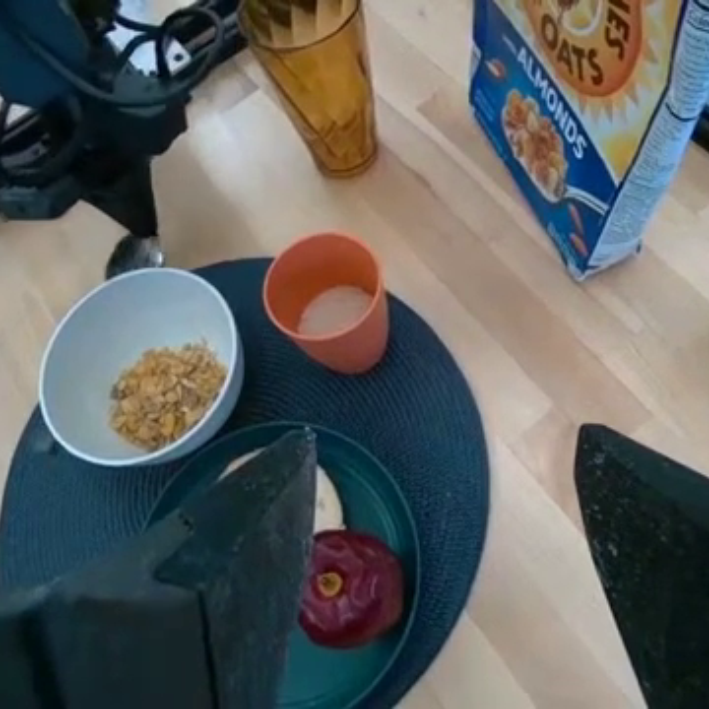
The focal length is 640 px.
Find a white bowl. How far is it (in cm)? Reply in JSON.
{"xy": [156, 308], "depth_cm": 52.1}
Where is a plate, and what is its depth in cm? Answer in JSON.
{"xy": [331, 676], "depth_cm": 41.1}
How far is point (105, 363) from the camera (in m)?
0.509
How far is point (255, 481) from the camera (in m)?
0.083
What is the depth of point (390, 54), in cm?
62.8
